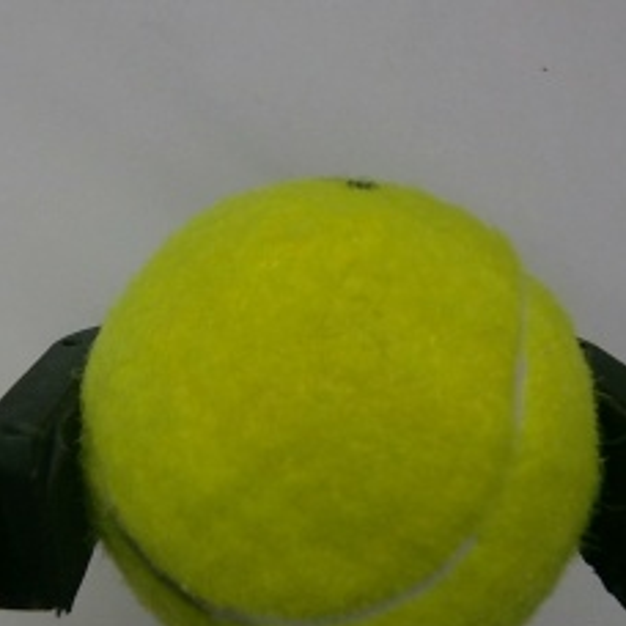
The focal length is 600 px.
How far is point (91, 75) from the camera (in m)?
0.203
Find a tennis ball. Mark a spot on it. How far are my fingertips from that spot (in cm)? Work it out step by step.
Where the fingertips would meet: pixel (315, 363), depth ~ 11.2 cm
Tennis ball: pixel (339, 426), depth ~ 5.9 cm
Forward = object depth - fingertip depth = 5.9 - 11.2 = -5.3 cm
Right of the fingertips ~ -0.2 cm
Down from the fingertips ~ 0.3 cm
Total distance = sqrt(forward**2 + right**2 + down**2) = sqrt((-5.3)**2 + (-0.2)**2 + 0.3**2) = 5.3 cm
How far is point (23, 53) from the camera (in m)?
0.205
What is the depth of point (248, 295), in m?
0.064
